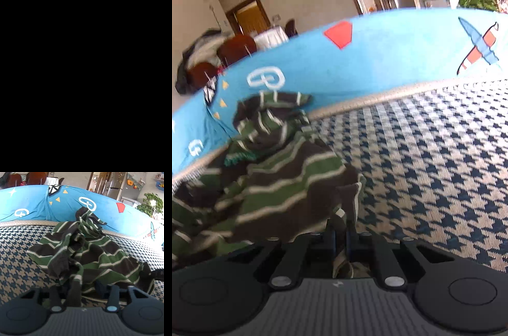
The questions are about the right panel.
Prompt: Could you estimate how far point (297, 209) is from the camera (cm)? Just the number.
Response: 21.5

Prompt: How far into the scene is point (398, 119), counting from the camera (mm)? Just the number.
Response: 283

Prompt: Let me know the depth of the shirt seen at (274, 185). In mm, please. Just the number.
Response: 243

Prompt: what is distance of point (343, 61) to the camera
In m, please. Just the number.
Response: 0.337

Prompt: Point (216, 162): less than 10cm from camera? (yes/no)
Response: no

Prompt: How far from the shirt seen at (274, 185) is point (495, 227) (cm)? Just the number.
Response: 25.9

